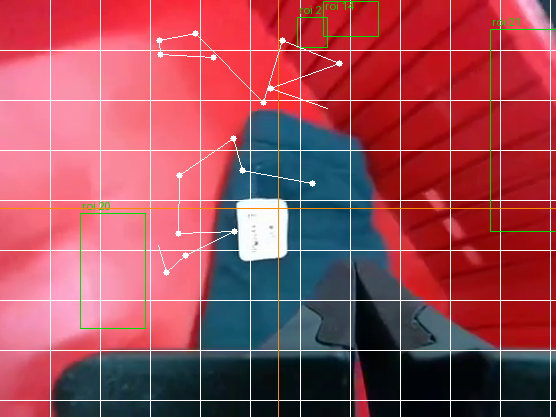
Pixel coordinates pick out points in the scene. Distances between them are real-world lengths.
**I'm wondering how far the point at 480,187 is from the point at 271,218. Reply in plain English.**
That's roughly 0.167 m.

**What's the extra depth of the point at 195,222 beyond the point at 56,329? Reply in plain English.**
Just about 0.050 m.

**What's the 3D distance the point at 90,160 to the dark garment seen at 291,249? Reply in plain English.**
Approximately 0.162 m.

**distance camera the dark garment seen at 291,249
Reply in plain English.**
Somewhere near 0.307 m.

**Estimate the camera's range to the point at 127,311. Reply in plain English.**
Its depth is about 0.265 m.

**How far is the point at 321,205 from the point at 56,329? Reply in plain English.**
Looks like 0.209 m.

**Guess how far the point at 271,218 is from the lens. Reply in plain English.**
Approximately 0.294 m.

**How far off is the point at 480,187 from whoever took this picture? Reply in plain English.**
0.283 m.

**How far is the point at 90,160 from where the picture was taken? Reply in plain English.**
I'd estimate 0.283 m.

